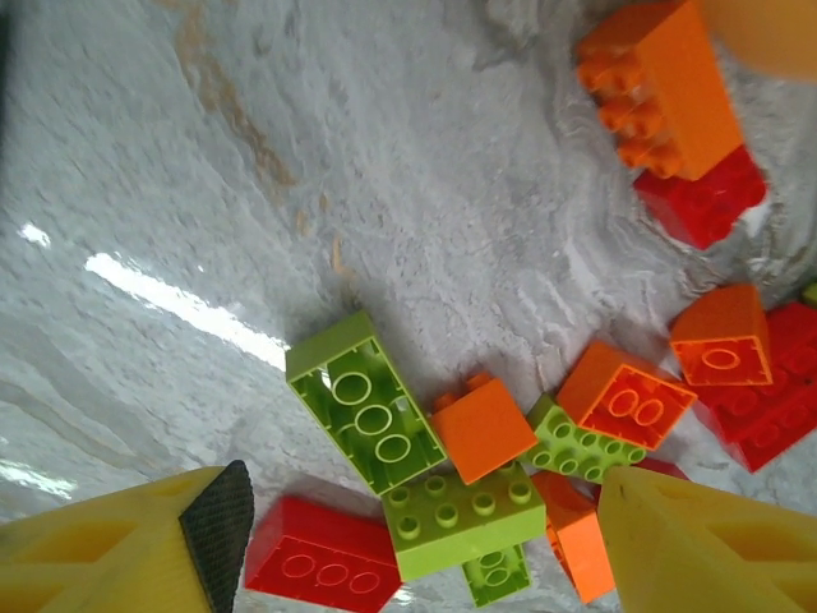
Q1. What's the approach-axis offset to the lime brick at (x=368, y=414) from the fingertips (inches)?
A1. About 3.0 in

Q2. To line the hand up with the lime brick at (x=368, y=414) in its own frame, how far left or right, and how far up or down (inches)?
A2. Left by 0.7 in and down by 1.6 in

